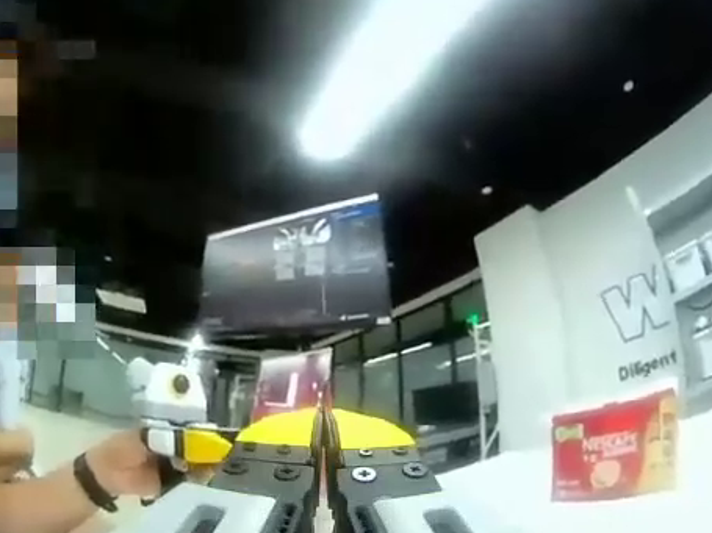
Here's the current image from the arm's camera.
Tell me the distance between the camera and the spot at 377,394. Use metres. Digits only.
4.60
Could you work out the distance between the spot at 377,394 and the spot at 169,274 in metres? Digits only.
3.30
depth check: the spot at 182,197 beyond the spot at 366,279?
Yes
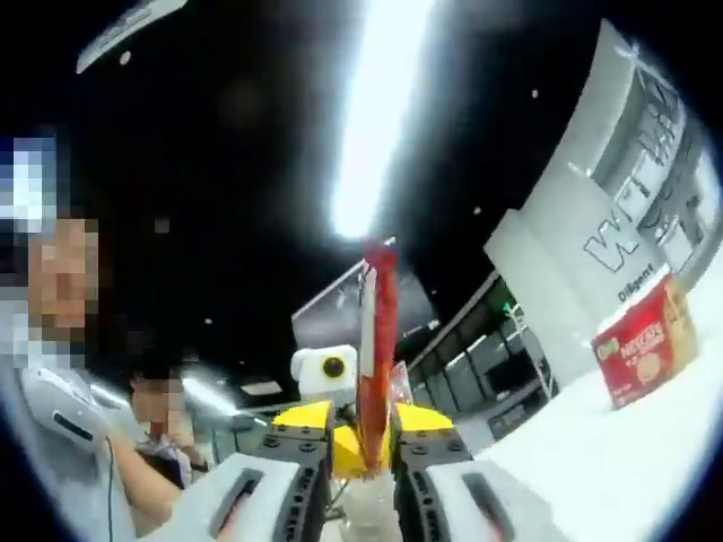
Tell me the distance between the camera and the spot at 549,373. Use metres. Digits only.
1.79
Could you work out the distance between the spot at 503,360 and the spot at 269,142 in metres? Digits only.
4.11
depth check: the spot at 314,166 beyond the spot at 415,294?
Yes
